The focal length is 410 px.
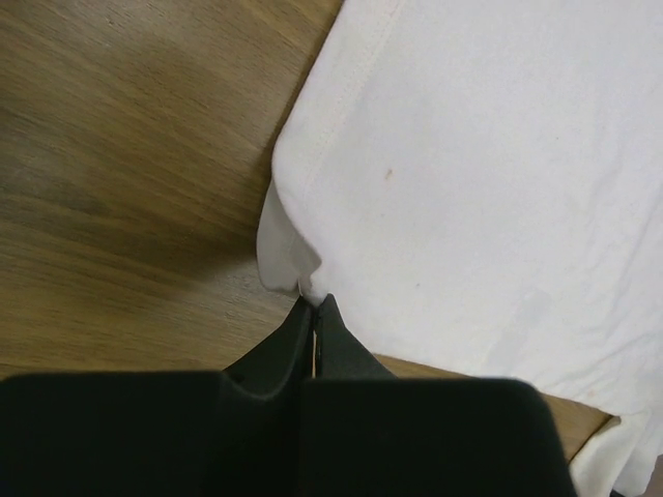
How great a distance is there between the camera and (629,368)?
0.341 meters

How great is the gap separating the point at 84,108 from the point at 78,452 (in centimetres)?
12.3

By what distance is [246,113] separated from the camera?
0.466 ft

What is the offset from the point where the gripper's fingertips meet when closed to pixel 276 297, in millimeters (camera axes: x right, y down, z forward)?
(-19, 0, 25)

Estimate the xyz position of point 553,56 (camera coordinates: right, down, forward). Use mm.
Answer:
(104, -93, 189)

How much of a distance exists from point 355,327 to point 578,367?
0.689 ft

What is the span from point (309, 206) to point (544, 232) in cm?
14.9

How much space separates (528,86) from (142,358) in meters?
0.208

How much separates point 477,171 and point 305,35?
0.102 metres

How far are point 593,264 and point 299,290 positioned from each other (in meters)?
0.207

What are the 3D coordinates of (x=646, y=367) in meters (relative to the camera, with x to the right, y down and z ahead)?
(0.278, 0.101, 0.357)

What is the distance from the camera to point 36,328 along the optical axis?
13.8cm

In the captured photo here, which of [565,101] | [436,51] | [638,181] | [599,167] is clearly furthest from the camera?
[638,181]

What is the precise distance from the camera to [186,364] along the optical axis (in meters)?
0.167

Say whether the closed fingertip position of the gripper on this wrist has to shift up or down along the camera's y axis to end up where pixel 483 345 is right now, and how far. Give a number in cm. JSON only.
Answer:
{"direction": "down", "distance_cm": 3.8}

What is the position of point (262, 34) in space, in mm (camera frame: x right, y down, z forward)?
(-24, -73, 135)

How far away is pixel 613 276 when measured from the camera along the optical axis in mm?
280

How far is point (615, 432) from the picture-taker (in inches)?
14.71

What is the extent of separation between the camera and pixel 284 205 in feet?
0.518

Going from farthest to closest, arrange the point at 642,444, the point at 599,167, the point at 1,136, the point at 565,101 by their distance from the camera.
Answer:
the point at 642,444
the point at 599,167
the point at 565,101
the point at 1,136

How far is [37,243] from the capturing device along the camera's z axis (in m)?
0.129

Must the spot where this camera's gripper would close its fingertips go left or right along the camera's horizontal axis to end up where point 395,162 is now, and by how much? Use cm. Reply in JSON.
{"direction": "right", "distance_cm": 3.2}

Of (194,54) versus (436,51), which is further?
(436,51)

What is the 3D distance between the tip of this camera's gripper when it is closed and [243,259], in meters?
0.036

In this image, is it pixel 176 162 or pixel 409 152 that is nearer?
pixel 176 162

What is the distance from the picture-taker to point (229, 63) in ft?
0.439

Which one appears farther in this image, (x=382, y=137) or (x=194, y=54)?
(x=382, y=137)
